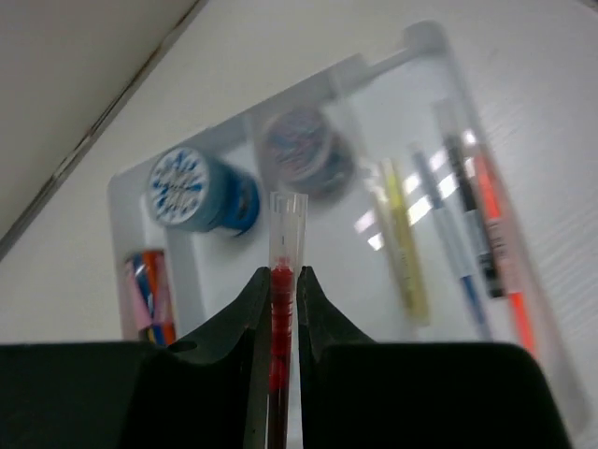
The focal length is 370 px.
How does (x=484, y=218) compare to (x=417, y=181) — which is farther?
(x=417, y=181)

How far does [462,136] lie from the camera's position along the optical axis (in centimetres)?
25.7

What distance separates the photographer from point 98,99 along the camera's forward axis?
451mm

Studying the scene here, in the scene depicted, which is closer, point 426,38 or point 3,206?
point 426,38

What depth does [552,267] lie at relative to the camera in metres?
0.226

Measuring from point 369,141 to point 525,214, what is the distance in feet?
0.393

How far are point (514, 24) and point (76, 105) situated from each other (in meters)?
0.459

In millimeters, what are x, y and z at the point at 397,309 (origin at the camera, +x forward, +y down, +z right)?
(262, 58, 69)

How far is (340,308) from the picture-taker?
28.1 cm

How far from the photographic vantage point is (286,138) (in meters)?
0.266

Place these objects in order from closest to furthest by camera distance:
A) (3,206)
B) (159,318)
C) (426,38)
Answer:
(426,38) → (159,318) → (3,206)

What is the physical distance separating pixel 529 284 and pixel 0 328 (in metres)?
0.618

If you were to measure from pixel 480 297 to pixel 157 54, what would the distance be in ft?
1.421

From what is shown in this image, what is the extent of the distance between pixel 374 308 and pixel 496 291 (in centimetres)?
8.2

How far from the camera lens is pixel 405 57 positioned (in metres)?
0.279

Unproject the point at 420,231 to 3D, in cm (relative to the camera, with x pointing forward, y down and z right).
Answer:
(26.2, 0.3, 8.5)

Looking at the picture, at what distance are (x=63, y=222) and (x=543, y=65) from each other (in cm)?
52.1

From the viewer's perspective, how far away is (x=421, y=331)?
25.2 centimetres

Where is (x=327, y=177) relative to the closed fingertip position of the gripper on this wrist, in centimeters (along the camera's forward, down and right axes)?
(12.4, -5.6, 2.5)

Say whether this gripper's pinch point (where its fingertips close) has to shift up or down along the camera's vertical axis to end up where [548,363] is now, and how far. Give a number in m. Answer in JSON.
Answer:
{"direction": "down", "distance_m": 0.061}

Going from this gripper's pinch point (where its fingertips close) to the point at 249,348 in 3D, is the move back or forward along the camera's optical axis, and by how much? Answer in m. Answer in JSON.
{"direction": "back", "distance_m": 0.077}

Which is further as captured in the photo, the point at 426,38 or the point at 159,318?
the point at 159,318

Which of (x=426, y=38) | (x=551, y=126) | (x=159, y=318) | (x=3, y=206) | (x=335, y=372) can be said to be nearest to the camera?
(x=335, y=372)

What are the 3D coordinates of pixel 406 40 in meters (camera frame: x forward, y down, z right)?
(0.265, -0.135, 0.077)

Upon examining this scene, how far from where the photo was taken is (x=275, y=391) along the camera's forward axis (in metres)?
0.114

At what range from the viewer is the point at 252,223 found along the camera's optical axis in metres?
0.322

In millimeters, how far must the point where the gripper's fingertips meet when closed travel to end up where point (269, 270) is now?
12
